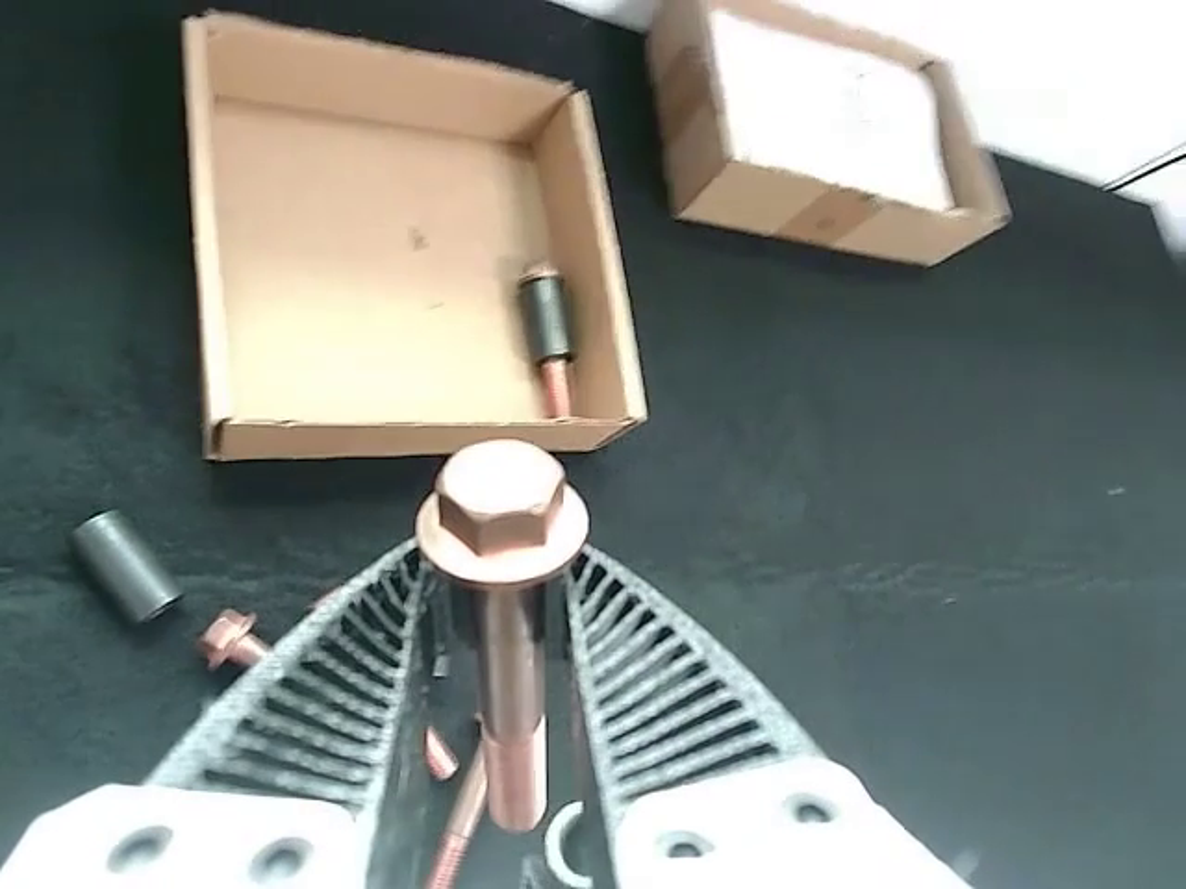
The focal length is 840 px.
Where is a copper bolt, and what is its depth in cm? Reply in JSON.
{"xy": [503, 649], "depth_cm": 12.0}
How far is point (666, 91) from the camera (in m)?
0.417
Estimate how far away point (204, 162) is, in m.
0.277
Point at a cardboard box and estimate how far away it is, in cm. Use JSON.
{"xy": [399, 439], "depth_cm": 28.5}
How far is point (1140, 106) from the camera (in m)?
0.539
